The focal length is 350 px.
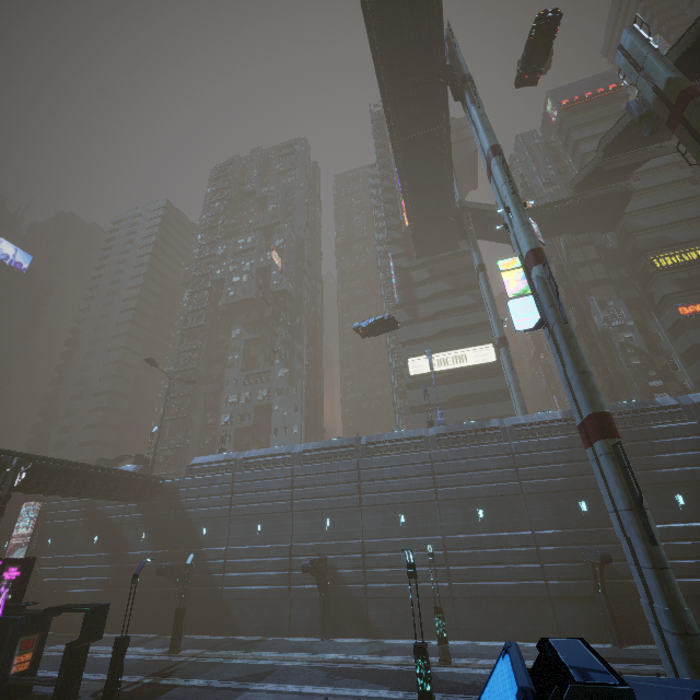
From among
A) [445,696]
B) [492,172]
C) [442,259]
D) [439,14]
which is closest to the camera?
[445,696]

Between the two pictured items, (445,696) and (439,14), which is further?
(439,14)

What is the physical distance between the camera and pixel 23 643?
17766 millimetres

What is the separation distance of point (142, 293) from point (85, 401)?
24.0 meters

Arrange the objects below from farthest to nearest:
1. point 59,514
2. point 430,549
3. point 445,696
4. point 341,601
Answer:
1. point 59,514
2. point 341,601
3. point 430,549
4. point 445,696

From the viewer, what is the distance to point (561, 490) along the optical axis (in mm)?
24172

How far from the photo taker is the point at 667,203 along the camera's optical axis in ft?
136

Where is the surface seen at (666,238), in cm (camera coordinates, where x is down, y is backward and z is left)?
(-1250, -3941, -3565)

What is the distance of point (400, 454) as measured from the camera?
94.9 feet

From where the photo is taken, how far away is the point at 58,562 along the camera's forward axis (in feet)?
111

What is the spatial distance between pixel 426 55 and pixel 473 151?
39.4 m

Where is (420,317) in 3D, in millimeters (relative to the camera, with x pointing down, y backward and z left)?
(-4330, -46969, -9467)

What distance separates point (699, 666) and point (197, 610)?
31068 millimetres

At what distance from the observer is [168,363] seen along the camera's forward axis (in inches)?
2414

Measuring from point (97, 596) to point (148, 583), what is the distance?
17.6 ft

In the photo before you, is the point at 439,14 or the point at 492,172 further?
the point at 439,14

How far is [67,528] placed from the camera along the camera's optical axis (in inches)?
1393

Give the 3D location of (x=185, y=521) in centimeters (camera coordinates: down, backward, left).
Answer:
(1563, -3197, 1504)

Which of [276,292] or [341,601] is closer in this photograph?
[341,601]

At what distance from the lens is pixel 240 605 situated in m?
27.4

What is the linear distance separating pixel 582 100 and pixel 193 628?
3102 inches

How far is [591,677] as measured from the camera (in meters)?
3.83

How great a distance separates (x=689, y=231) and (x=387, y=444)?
41660 millimetres
